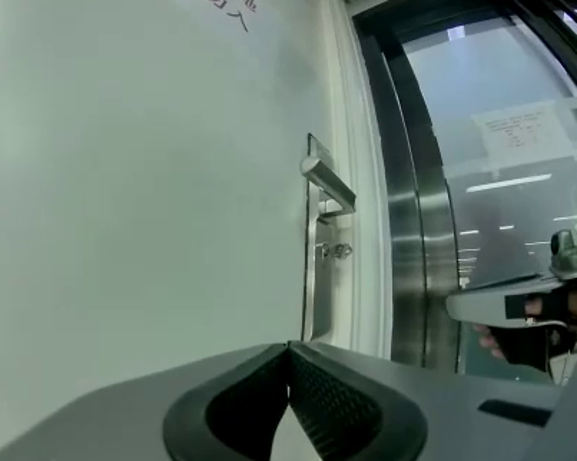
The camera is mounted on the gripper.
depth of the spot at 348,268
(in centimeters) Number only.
34.2
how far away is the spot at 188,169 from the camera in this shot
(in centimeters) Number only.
17.7
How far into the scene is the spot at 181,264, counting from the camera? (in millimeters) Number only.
162
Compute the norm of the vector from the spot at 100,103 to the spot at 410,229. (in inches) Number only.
28.3
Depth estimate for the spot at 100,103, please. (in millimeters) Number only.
119
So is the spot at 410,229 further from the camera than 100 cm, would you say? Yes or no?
No.
